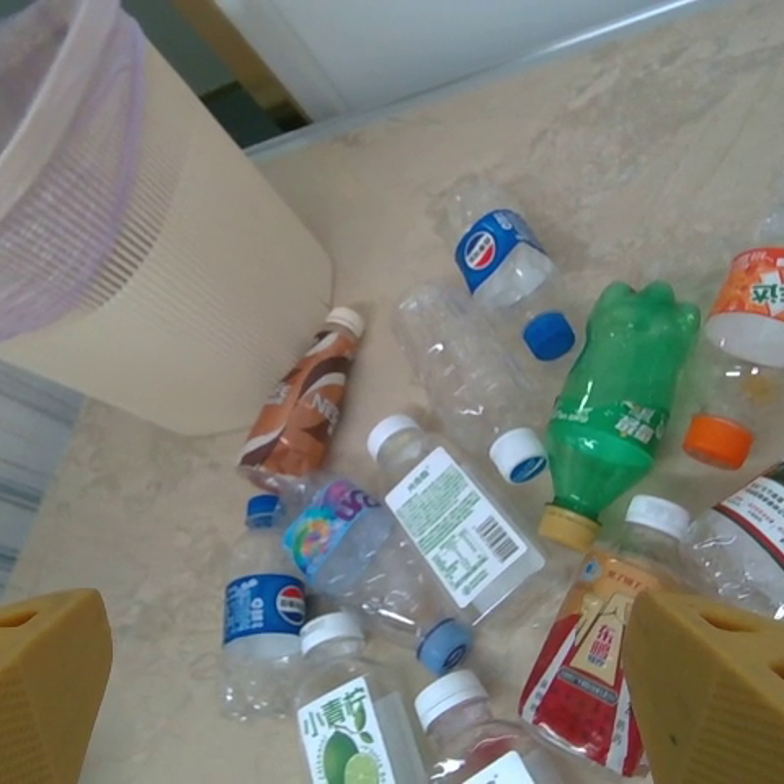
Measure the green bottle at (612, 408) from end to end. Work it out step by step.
Actual span: about 16.1 cm
Opposite edges: (567, 544), (655, 281)
Apparent span = sqrt((655 - 567)^2 + (544 - 281)^2) = 277 px
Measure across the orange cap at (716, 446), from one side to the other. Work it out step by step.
Actual span: about 2.5 cm
Opposite edges: (709, 464), (727, 419)
Apparent span = sqrt((727 - 709)^2 + (464 - 419)^2) = 48 px
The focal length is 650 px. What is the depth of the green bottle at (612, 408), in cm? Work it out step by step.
Depth = focal length * actual span / apparent span = 650 * 16.1 / 277 = 37.8 cm
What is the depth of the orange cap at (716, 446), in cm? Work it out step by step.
Depth = focal length * actual span / apparent span = 650 * 2.5 / 48 = 33.9 cm
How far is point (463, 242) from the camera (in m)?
0.478
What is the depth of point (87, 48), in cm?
38.2
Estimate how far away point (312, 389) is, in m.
0.505
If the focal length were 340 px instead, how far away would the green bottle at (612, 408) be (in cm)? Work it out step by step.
Depth = focal length * actual span / apparent span = 340 * 16.1 / 277 = 19.8 cm
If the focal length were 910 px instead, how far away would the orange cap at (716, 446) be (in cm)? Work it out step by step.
Depth = focal length * actual span / apparent span = 910 * 2.5 / 48 = 47.4 cm
